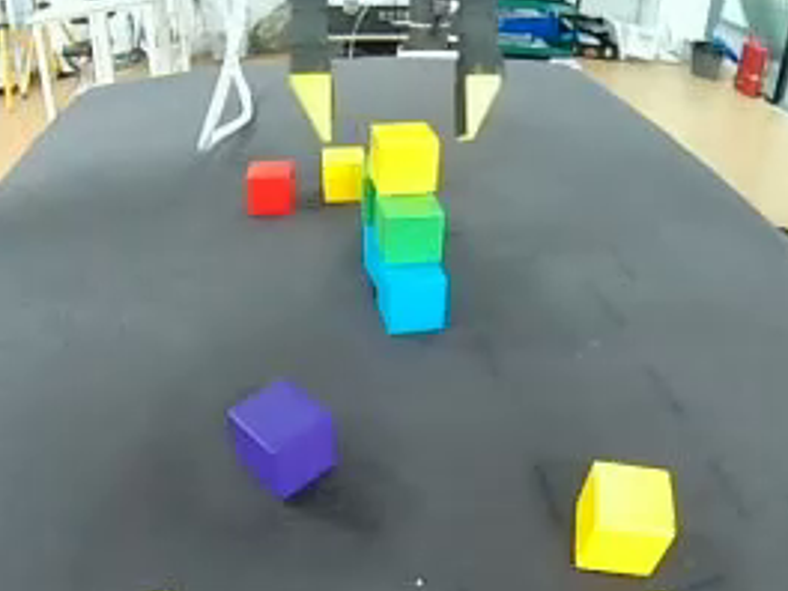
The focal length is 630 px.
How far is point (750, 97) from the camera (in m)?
3.543
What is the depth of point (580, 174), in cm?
49.0
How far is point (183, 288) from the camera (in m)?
0.345
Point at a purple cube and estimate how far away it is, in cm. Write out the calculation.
Position in the image: (279, 437)
Edges: (254, 394), (318, 480)
Size in the image = sqrt((318 - 254)**2 + (480 - 394)**2) = 107 px
Actual size ~ 4.2 cm
Depth = focal length * actual size / size in the image = 630 * 4.2 / 107 = 24.7 cm
